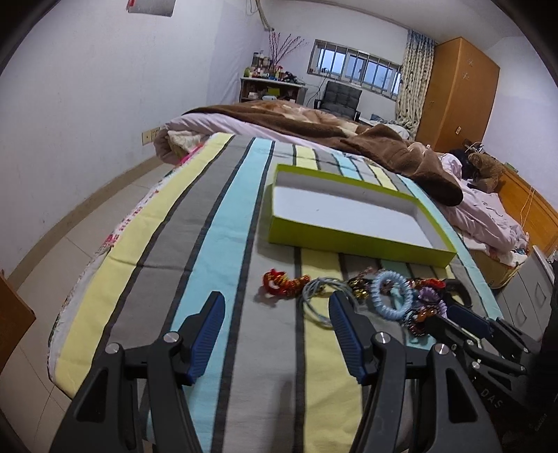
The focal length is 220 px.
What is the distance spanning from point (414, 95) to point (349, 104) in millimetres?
865

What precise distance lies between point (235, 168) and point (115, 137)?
3.694 feet

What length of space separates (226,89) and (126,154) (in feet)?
4.554

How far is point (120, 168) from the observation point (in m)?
1.033

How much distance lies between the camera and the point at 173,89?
1154mm

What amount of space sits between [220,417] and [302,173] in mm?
329

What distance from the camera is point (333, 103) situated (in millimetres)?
2175

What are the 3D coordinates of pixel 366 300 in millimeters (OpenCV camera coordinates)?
(89, 59, 192)

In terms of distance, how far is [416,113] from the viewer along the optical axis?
1835mm

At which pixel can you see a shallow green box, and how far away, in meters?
(349, 240), 0.227 meters

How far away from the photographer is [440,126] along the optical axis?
4.644 ft

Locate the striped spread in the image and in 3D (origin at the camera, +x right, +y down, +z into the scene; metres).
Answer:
(223, 244), at (-0.053, 0.005, 0.216)

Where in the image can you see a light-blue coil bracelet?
[392,294]

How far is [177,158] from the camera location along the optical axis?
68.4 centimetres

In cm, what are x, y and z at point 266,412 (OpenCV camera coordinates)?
(-0.6, 11.3, 10.6)

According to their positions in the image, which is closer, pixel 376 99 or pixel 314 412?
pixel 314 412

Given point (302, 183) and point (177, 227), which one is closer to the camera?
point (177, 227)

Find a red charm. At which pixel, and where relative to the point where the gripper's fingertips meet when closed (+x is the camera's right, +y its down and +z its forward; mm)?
(277, 281), offset (2, -1, 46)

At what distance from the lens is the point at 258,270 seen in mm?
201

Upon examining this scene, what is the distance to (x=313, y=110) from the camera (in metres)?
1.218

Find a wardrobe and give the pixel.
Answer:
(457, 94)

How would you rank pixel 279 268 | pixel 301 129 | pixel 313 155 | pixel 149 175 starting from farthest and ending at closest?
pixel 149 175 > pixel 301 129 > pixel 313 155 > pixel 279 268
